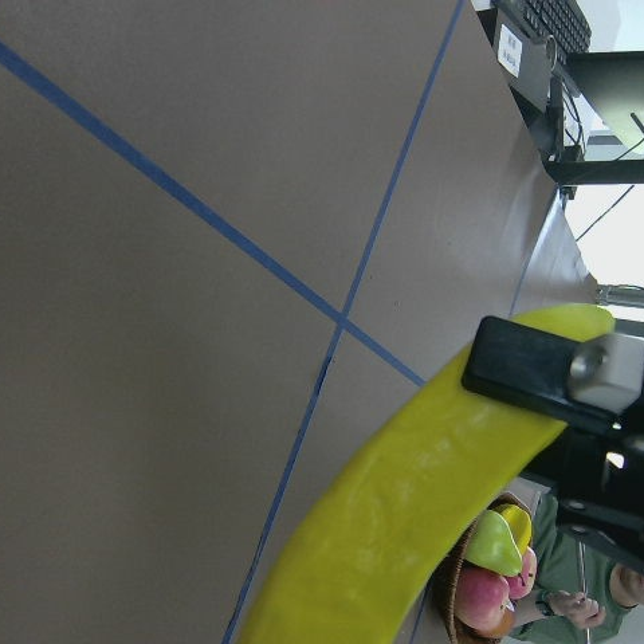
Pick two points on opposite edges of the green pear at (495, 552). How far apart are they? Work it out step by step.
Physical span ≈ 6.4 cm
Edge pixels: (489, 569), (507, 524)
Apparent span = √((507 - 489)² + (569 - 524)²) = 48 px
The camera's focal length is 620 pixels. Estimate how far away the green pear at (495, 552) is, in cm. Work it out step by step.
Distance from the camera = focal length · physical span / apparent span = 620 · 6.4 / 48 = 82.7 cm
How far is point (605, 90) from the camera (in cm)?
89.7
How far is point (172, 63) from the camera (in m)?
0.406
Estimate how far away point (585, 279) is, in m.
1.165
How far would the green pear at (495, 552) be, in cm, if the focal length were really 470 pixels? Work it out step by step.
Distance from the camera = focal length · physical span / apparent span = 470 · 6.4 / 48 = 62.7 cm
